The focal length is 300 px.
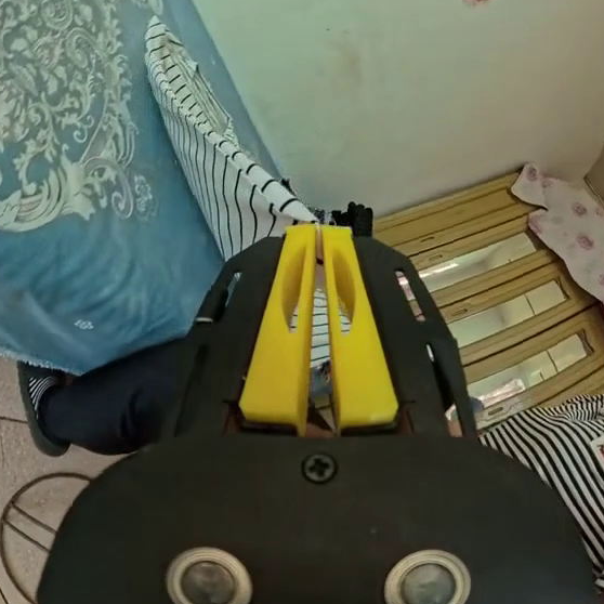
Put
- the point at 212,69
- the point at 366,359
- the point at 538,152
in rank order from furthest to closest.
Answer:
1. the point at 538,152
2. the point at 212,69
3. the point at 366,359

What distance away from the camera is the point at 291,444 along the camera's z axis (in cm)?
5.8

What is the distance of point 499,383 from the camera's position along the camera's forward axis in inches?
74.85

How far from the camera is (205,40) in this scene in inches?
33.85

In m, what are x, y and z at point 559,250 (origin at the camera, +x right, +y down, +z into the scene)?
(2.111, -0.315, 1.929)

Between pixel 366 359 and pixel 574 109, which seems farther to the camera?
pixel 574 109

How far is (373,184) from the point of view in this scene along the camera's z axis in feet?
6.951

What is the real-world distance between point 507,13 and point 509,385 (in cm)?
240.0

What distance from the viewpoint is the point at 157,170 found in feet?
1.669

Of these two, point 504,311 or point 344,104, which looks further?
point 504,311

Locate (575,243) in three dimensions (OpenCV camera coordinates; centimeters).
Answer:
(230.5, -37.2, 189.3)

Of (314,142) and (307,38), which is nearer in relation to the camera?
(307,38)

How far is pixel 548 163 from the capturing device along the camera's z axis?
87.06 inches

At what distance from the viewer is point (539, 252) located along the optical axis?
6.589 ft

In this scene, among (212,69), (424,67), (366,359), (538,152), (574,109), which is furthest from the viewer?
(538,152)

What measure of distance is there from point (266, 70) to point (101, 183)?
1.229 m

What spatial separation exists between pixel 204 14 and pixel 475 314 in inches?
98.35

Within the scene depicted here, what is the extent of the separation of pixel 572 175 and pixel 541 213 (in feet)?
4.495

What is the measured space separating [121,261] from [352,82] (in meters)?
1.510

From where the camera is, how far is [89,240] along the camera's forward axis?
322 mm

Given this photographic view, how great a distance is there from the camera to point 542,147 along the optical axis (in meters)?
1.972

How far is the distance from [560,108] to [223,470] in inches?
117.62

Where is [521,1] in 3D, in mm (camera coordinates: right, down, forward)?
(1200, -1541, 803)
